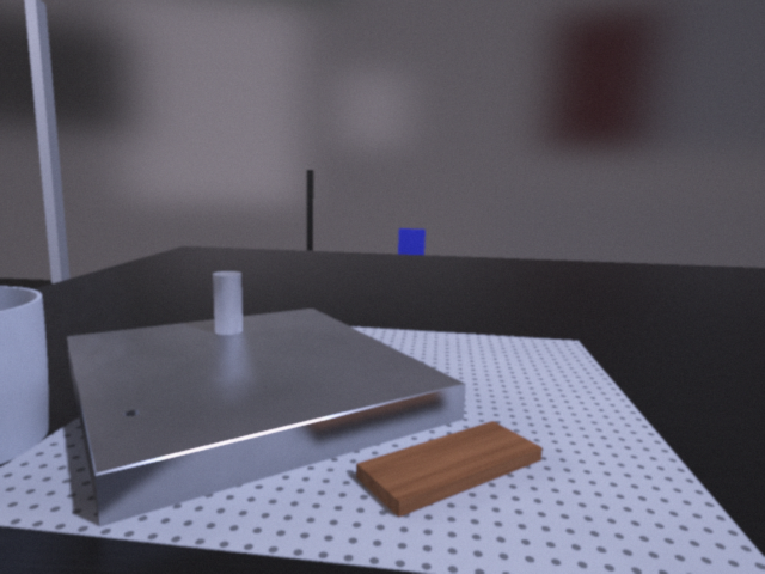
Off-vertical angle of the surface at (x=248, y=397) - 90°
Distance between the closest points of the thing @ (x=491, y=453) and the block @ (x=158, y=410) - 21 mm
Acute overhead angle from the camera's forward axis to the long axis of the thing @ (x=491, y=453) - 56°
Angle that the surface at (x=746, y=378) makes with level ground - 0°
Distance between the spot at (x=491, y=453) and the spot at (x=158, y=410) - 165 mm
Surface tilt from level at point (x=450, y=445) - 0°
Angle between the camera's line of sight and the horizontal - 11°
